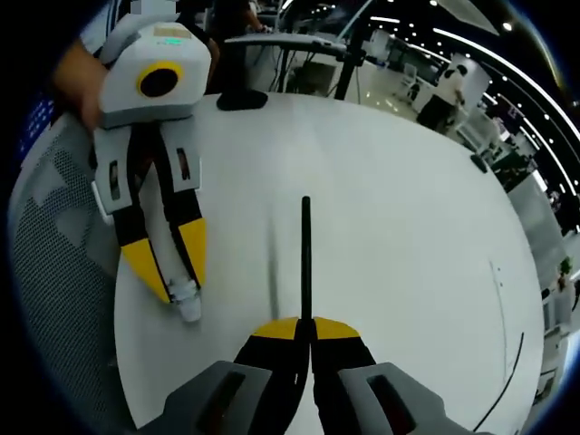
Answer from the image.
### Give me the depth of the point at x=422, y=125.
249.3 centimeters

### Along the camera's depth axis, how much farther is the point at x=378, y=265 than the point at x=161, y=134?
8.8 centimeters

### Depth reading at the point at x=245, y=333?
13.5 centimeters

### From the camera, how far is the point at x=367, y=279?
17.9 centimeters

### Find the depth of the point at x=299, y=306.
15.5 centimeters

### Estimate the camera's range to the point at x=254, y=255.
17.3 centimeters

### What is the true 3D distance from the point at x=378, y=265 to the point at x=254, y=255?
12.8 centimeters

